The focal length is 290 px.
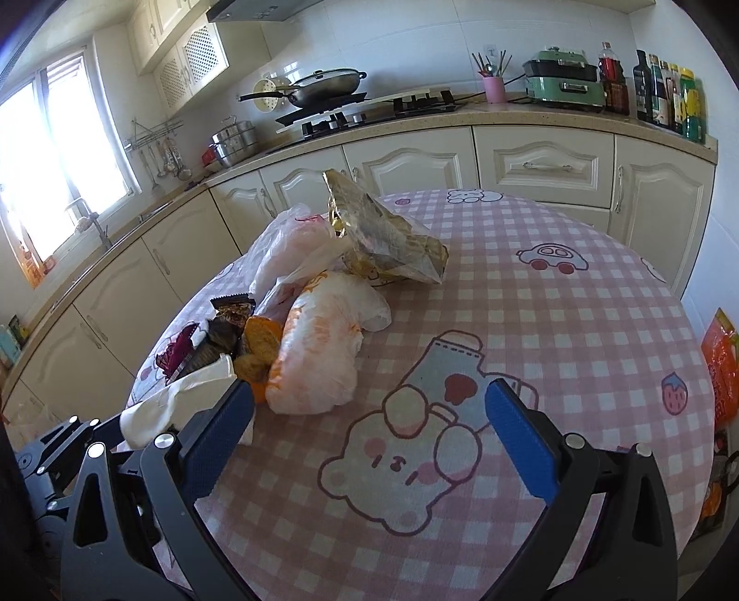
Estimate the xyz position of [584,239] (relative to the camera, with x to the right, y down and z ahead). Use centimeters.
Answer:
(21.9, -6.3, 22.5)

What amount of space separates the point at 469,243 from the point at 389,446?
20.8cm

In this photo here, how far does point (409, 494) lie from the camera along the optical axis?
11.8cm

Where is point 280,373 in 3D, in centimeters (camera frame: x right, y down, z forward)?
(-5.1, 4.2, 15.6)

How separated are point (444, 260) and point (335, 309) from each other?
9.5 cm

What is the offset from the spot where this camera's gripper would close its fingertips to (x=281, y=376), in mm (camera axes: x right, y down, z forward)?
(-51, 7, 26)

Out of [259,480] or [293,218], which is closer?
[259,480]

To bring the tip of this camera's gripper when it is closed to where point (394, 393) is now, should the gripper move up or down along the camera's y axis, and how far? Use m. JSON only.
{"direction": "down", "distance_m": 0.021}

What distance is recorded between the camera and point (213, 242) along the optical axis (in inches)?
49.80

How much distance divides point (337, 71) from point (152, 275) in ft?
3.767

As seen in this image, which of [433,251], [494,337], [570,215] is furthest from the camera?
[570,215]

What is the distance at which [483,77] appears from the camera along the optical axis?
2.549ft

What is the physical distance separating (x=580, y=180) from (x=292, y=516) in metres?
0.870

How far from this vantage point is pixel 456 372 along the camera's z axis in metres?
0.169

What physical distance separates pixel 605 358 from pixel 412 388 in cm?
13.3

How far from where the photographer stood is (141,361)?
3.135ft

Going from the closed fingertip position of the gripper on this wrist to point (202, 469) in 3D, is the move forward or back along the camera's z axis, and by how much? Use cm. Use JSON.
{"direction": "back", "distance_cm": 6.5}

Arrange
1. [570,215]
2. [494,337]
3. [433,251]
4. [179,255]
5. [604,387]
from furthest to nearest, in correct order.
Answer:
[179,255], [570,215], [433,251], [494,337], [604,387]

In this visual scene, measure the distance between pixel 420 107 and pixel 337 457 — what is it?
3.598ft

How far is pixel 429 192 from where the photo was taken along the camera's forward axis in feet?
1.313

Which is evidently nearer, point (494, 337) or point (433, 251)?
point (494, 337)

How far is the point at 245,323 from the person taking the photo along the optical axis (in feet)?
0.746

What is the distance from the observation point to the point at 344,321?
7.56 inches

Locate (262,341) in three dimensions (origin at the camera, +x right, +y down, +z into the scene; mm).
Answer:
(-84, 32, 212)

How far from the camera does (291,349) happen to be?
0.164m

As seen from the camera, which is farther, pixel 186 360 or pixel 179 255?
pixel 179 255

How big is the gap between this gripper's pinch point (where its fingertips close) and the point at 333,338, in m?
0.055
